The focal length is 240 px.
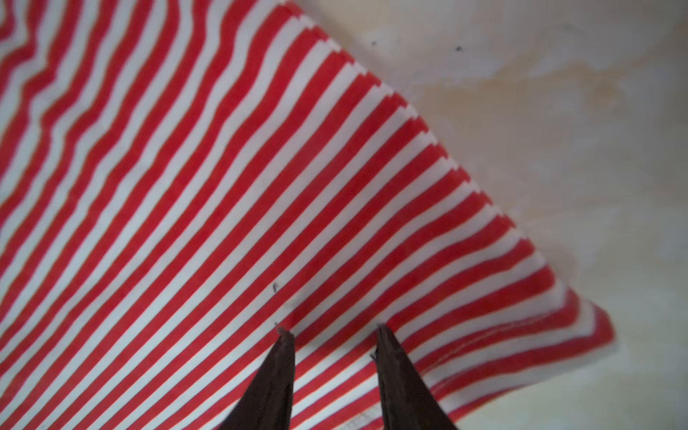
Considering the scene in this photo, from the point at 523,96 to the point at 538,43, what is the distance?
1.3cm

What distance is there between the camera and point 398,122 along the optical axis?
75 millimetres

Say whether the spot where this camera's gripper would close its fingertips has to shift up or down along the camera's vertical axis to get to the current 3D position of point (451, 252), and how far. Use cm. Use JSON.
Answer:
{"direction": "up", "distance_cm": 3.6}

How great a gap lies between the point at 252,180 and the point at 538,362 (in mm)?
118

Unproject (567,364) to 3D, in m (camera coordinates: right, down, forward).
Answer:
(0.080, 0.052, 0.084)

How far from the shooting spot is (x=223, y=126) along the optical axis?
0.264ft

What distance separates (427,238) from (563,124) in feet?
0.165

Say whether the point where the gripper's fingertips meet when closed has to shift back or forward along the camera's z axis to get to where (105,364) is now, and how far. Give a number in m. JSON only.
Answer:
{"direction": "forward", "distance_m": 0.024}

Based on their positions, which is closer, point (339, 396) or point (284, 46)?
point (284, 46)

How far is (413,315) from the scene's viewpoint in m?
0.090

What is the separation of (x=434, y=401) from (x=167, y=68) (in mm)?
118

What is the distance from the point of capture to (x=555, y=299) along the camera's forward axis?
80mm

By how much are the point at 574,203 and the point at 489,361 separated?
0.059 metres

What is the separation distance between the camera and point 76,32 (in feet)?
0.250

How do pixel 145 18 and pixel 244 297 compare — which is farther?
pixel 244 297

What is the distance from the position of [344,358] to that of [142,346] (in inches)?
3.72

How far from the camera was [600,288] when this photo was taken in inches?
3.23

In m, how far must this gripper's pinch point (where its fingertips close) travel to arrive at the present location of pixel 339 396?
0.027

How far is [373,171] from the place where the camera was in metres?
0.080

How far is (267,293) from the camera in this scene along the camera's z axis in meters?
0.096

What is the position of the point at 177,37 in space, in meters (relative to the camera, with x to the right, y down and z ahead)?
(-0.048, -0.048, 0.073)

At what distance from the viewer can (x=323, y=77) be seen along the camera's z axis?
2.92 inches

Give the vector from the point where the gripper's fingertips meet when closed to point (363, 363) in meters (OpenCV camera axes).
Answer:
(0.012, 0.009, 0.003)

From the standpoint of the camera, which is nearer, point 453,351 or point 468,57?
point 468,57

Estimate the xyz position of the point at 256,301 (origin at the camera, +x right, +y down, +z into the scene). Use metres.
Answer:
(-0.032, 0.036, 0.098)
